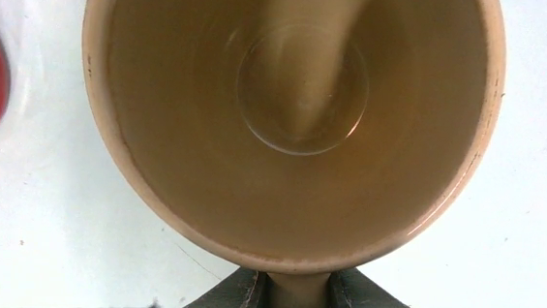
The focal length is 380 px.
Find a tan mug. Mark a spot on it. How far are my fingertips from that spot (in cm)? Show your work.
Where the fingertips would meet: at (298, 248), depth ≈ 14.9 cm
Tan mug: at (295, 174), depth ≈ 14.1 cm
Forward = object depth − fingertip depth = 14.1 − 14.9 = -0.8 cm
Right of the fingertips ≈ -0.1 cm
Down from the fingertips ≈ -2.8 cm
Distance = √(forward² + right² + down²) = √((-0.8)² + (-0.1)² + (-2.8)²) = 2.9 cm
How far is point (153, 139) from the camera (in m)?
0.099
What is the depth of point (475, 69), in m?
0.090
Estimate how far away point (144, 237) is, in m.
0.206
